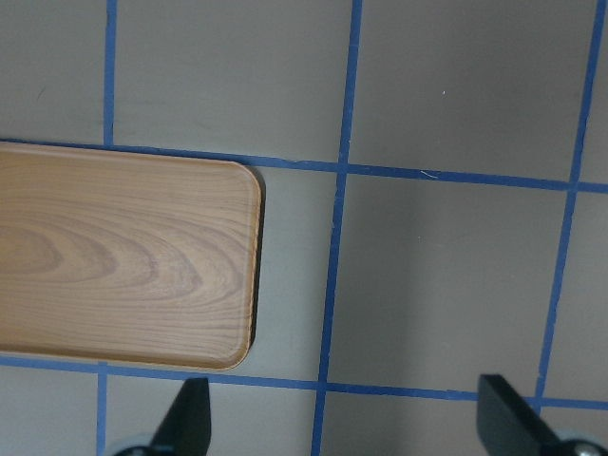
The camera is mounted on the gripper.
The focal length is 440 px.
Tell me how far into the scene the surface at <579, 120> sits, measured from the camera. (in centimeters) -> It's 45.6 centimetres away.
depth of the surface at <299, 239>
(in centimeters) -> It's 47.3 centimetres away.
Less than 23 centimetres from the camera: is that where the surface at <389, 363> is? (yes/no) -> No.
If I'm looking through this camera, how far away is the surface at <82, 338> (centimeters)? -> Estimated at 48.5 centimetres.
